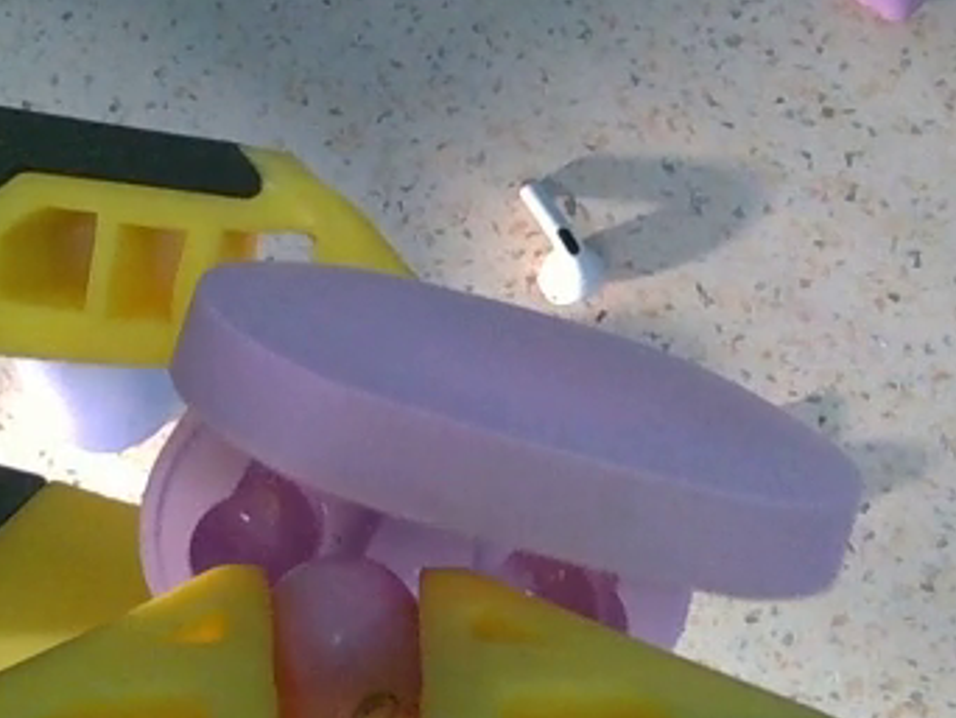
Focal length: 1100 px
For this image, determine the depth of the pink earbud located at (348, 655). Measure in mm. Number only. 87
